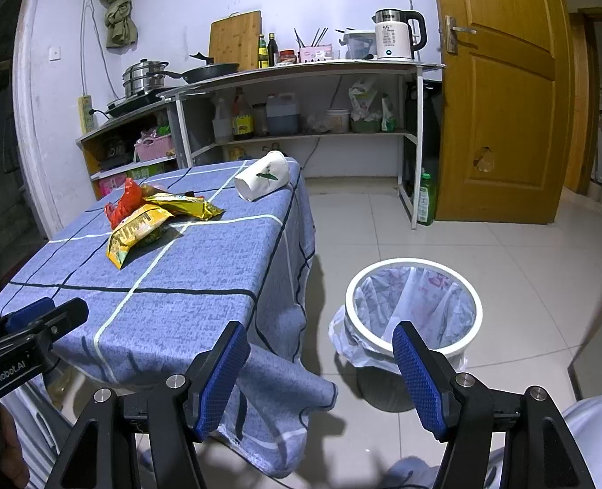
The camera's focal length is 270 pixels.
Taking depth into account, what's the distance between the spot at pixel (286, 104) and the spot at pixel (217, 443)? About 136.3 centimetres
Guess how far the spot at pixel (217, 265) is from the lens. About 28.9 centimetres
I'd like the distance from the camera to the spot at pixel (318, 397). About 28.1 centimetres
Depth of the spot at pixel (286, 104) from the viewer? About 121.7 centimetres
